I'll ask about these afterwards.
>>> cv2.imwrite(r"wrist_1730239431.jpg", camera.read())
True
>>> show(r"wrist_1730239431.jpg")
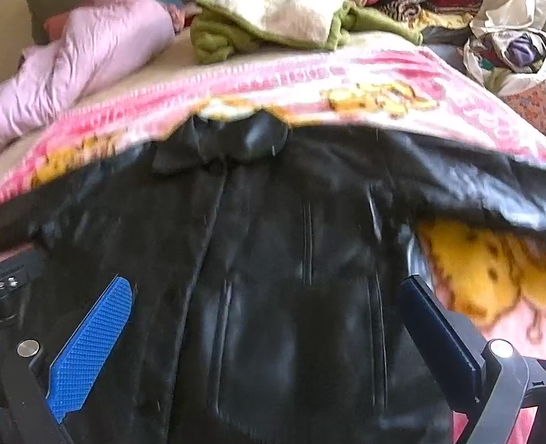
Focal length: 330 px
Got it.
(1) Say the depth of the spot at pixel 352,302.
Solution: Roughly 26.3 cm.
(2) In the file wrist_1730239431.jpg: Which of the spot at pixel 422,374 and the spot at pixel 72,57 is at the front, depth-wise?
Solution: The spot at pixel 422,374.
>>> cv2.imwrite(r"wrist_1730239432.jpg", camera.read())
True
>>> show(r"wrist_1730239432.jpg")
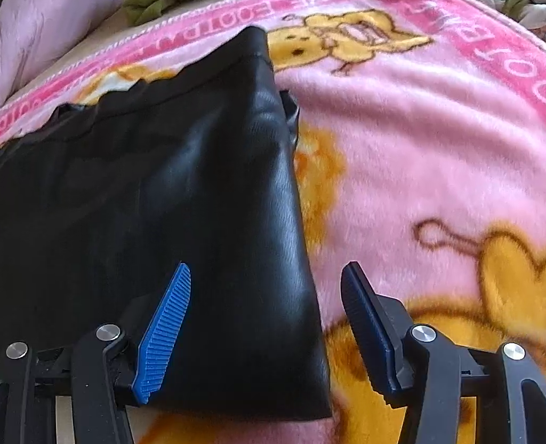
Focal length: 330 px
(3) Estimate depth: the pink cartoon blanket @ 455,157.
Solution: Roughly 18.2 cm.
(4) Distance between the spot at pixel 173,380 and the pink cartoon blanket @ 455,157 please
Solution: Roughly 19.9 cm.
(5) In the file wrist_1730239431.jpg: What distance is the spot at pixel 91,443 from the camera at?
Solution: Roughly 19.8 cm.
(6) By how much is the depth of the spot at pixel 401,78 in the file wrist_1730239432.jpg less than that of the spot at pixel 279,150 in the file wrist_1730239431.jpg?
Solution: 20.1 cm.
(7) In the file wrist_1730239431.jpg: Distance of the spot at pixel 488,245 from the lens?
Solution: Roughly 28.3 cm.
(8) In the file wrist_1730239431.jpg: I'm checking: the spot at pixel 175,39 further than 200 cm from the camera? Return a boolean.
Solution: False
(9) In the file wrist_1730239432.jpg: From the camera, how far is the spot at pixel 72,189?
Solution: Roughly 19.6 cm.
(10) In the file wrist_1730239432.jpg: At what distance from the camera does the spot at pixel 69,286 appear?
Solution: Roughly 15.5 cm.
